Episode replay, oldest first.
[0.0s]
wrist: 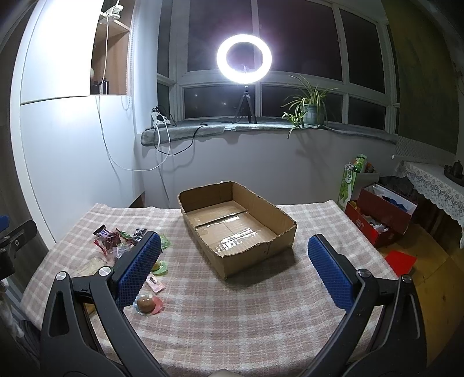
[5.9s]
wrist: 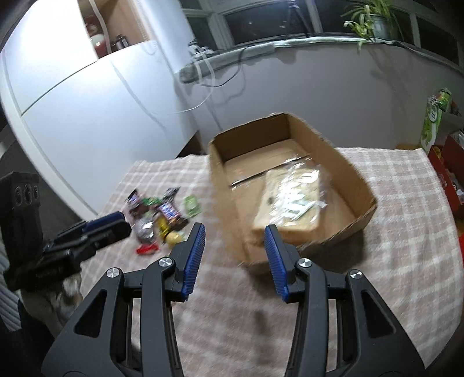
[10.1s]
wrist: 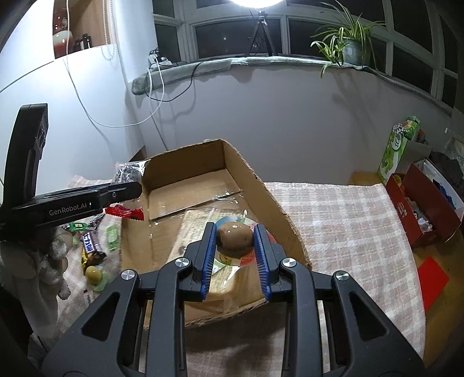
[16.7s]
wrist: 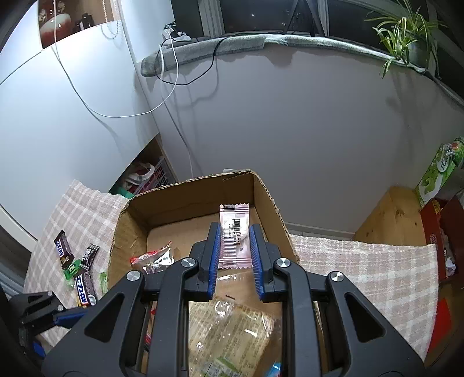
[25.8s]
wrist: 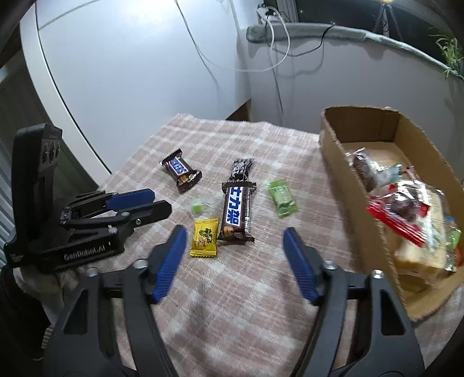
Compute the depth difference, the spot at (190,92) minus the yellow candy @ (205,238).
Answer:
Depth difference is 27.4 centimeters.
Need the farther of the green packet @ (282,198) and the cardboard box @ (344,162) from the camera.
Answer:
The farther one is the green packet.
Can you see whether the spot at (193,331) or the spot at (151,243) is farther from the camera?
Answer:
The spot at (151,243) sits farther back.
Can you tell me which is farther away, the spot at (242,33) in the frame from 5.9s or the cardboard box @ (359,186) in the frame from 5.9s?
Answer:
Probably the spot at (242,33) in the frame from 5.9s.
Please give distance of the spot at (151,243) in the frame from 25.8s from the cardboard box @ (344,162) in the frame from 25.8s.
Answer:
Close to 22.9 centimeters.
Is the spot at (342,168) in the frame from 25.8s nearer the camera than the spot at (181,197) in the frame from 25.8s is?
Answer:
yes
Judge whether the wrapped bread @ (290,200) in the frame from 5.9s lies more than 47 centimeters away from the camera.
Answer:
no
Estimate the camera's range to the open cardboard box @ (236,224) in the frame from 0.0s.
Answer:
I'd say 41.2 centimeters.
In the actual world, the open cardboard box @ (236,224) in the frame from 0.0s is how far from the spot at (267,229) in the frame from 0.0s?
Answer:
About 7.3 centimeters.
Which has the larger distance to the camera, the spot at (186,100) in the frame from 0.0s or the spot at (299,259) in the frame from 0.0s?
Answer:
The spot at (186,100) in the frame from 0.0s is the more distant one.
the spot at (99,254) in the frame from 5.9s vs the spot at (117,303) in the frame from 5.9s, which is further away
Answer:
I think the spot at (99,254) in the frame from 5.9s.
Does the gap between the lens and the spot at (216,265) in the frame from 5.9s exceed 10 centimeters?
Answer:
yes
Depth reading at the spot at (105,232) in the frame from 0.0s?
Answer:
The depth is 34.6 centimeters.
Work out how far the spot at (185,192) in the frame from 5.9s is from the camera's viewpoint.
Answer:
Roughly 34.9 centimeters.
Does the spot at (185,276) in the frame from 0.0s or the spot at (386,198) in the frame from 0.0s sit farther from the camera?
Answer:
The spot at (386,198) in the frame from 0.0s is the farther one.
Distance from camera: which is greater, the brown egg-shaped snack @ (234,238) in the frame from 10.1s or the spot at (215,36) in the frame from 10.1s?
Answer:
The spot at (215,36) in the frame from 10.1s lies farther out.
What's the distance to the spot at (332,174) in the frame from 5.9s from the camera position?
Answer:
About 23.6 centimeters from the camera.
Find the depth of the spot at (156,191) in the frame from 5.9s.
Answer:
Looks like 38.2 centimeters.
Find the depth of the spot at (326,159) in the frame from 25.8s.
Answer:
The camera is 21.3 centimeters from the spot at (326,159) in the frame from 25.8s.
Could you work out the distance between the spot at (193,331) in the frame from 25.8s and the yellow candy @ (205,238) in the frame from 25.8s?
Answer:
Looks like 9.8 centimeters.
